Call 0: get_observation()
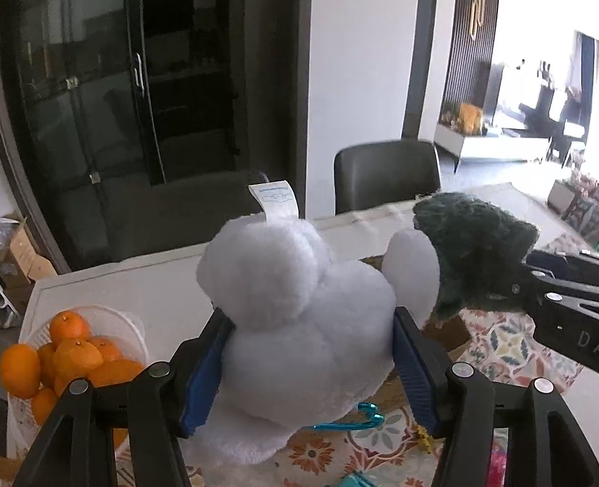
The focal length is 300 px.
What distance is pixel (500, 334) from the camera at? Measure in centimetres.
41.5 centimeters
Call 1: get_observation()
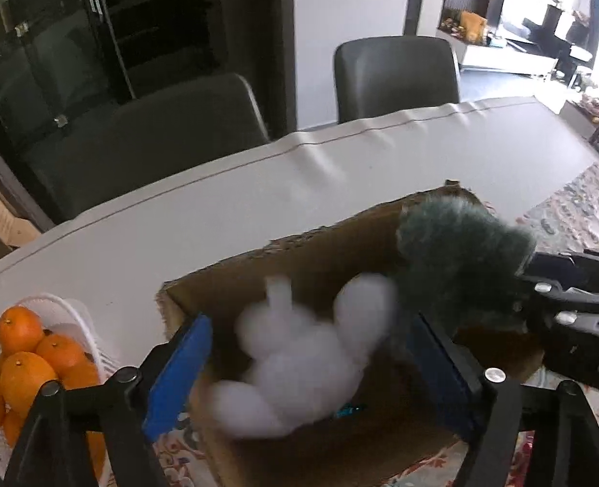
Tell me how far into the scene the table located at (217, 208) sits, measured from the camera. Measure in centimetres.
39.5 centimeters
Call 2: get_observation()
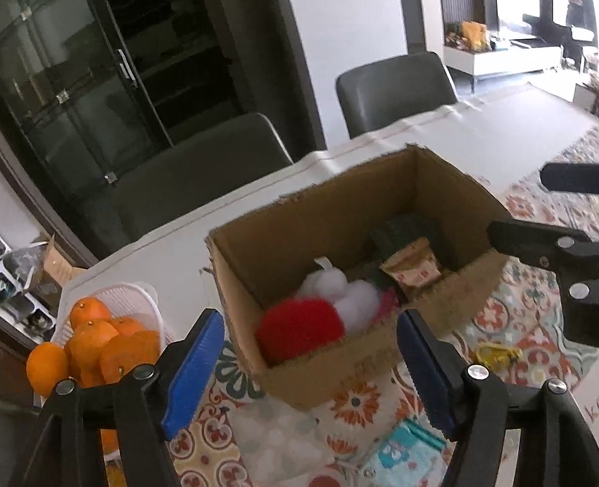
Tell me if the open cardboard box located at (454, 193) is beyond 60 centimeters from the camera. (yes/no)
No
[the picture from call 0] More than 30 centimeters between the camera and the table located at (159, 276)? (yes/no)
Yes
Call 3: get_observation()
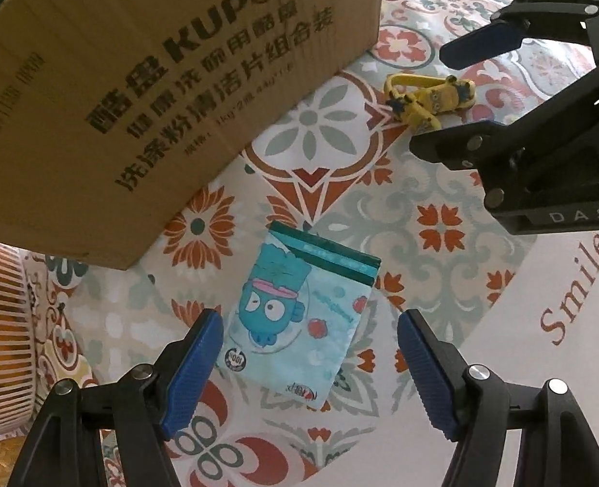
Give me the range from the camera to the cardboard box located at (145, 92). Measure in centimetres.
9.1 centimeters
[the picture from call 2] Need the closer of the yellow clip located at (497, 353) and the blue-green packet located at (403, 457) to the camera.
The blue-green packet
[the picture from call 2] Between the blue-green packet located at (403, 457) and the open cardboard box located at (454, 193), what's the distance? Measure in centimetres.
25.4 centimeters
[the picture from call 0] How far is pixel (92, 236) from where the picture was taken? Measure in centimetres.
139.6 centimeters
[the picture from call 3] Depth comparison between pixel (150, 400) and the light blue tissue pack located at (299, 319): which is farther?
The light blue tissue pack located at (299, 319)
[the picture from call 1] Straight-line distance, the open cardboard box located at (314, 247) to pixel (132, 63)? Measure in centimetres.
208.8 centimeters
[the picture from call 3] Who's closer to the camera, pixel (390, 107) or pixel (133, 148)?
Pixel (133, 148)
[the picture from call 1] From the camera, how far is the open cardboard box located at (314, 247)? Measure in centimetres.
19.0 centimeters
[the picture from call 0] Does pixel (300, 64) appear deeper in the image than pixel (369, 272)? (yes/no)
Yes
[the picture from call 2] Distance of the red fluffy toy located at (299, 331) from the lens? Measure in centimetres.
23.2 centimeters
